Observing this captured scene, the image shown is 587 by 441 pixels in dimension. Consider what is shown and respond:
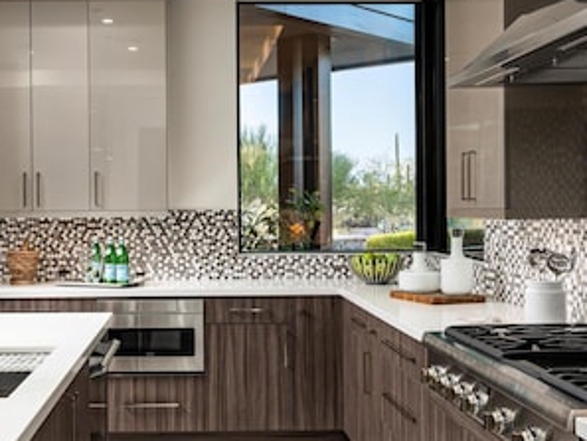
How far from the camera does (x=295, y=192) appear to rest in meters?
5.78

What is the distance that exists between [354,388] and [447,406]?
1743 millimetres

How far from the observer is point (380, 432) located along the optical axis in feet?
14.0

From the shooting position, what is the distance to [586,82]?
343cm

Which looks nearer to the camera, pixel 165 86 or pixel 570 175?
pixel 570 175

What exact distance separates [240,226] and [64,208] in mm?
1120

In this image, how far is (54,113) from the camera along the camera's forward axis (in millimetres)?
5208

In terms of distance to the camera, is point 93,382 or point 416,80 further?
point 416,80

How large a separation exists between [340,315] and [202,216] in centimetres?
113

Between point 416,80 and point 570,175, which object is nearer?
point 570,175

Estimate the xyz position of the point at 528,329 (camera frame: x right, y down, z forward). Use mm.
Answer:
(789, 367, 3230)

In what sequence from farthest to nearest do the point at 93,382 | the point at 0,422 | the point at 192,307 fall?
1. the point at 192,307
2. the point at 93,382
3. the point at 0,422

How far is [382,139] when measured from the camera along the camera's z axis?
580cm

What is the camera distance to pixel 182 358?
506 cm

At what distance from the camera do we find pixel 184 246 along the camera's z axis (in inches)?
223

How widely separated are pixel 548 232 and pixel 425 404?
99cm

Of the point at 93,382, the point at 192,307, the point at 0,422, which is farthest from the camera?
the point at 192,307

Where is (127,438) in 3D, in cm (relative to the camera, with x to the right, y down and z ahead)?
(-93, 121, 507)

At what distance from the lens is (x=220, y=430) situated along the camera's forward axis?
510cm

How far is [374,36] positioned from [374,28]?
0.05 m

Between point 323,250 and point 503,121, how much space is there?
8.22 ft

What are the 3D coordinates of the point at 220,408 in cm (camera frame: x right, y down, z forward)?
(-41, 104, 510)

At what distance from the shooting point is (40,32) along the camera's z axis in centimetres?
519
